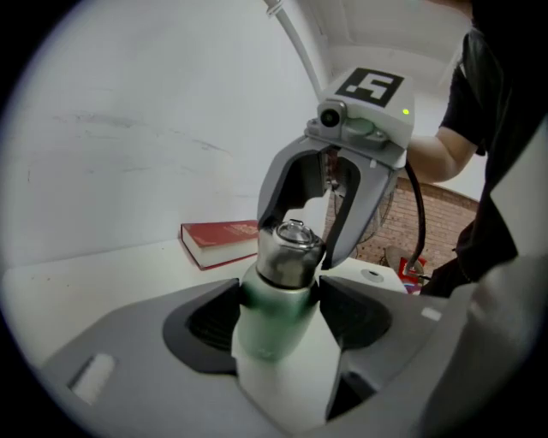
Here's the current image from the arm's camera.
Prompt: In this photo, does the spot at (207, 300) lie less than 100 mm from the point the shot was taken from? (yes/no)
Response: Yes.

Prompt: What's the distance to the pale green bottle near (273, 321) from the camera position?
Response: About 91 mm.

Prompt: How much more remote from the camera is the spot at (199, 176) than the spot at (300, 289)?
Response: About 255 mm.

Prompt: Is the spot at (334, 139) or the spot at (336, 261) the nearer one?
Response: The spot at (336, 261).

